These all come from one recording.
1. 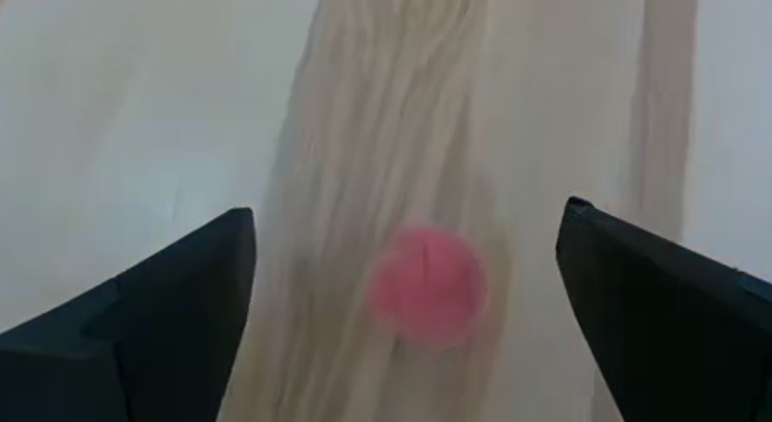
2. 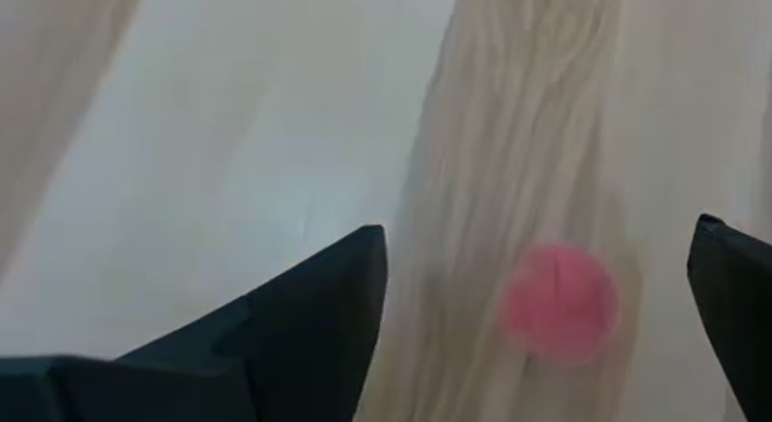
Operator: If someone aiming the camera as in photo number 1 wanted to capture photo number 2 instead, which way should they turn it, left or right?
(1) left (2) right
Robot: 1
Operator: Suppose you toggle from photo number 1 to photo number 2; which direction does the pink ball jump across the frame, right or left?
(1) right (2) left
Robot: 1
